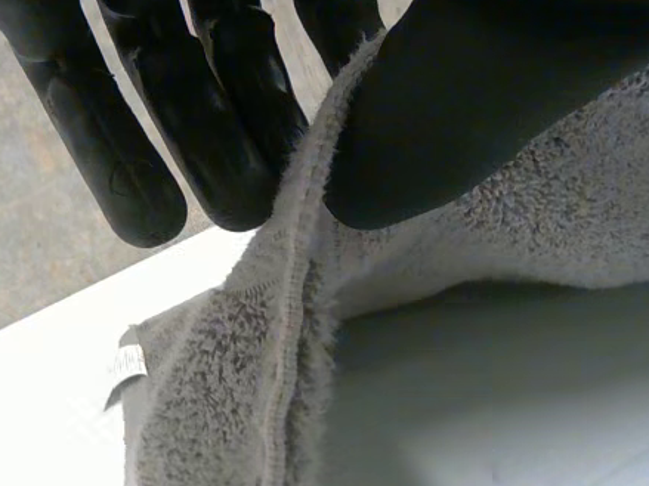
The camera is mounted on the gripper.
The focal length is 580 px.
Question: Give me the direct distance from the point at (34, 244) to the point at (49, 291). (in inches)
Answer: ~2.2 inches

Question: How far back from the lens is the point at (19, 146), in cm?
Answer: ~59.7 centimetres

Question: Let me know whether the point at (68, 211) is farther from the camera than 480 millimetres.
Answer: Yes

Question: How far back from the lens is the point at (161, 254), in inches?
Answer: ~25.9 inches

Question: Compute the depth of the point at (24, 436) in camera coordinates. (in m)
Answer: ~0.407 metres

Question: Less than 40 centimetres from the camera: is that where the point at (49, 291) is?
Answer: No

